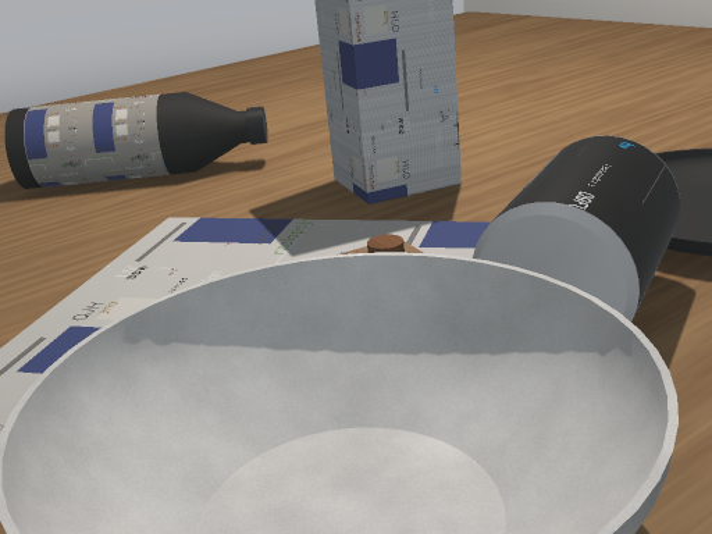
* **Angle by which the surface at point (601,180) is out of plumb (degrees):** 72
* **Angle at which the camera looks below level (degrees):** 24
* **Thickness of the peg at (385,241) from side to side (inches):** 0.8
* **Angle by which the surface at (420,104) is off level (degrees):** 90
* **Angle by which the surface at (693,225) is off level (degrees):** 0
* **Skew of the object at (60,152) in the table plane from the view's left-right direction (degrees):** 2
